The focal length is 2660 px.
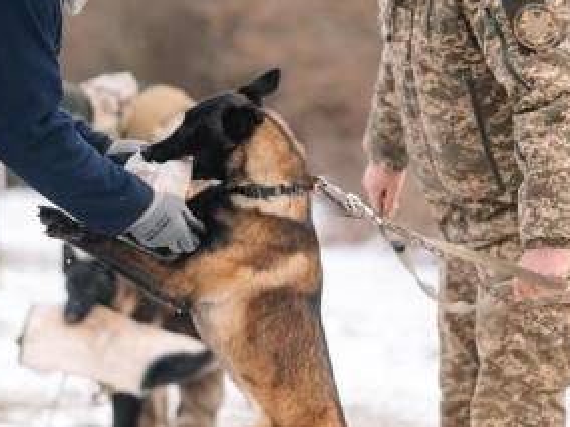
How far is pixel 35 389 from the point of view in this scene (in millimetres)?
17385

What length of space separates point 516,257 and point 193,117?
1.12 m

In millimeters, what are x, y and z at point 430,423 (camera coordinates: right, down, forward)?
(895, 1297, 16411)

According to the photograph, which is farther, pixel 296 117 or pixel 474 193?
pixel 296 117

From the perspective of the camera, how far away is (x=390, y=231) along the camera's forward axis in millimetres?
8056

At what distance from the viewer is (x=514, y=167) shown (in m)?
7.72

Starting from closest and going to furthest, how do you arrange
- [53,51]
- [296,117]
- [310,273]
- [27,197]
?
[53,51], [310,273], [296,117], [27,197]

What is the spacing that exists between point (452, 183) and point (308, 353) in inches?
32.5

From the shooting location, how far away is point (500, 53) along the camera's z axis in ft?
24.0

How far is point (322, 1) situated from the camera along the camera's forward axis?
44209mm

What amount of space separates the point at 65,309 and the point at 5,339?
8819 millimetres

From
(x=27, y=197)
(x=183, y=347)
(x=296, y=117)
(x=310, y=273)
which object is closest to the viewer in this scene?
(x=310, y=273)

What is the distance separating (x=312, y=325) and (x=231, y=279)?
1.00ft

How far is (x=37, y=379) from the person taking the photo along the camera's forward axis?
711 inches

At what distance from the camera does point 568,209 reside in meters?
7.18

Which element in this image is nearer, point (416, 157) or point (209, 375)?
point (416, 157)

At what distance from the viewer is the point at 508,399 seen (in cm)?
772

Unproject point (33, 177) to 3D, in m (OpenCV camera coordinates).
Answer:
(-0.60, -0.09, 6.34)

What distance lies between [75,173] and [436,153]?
187cm

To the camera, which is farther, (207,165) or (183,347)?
(183,347)

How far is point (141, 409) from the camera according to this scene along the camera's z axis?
1331 centimetres

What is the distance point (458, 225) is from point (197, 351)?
439 cm

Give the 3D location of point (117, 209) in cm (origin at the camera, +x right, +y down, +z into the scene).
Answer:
(-41, -1, 654)
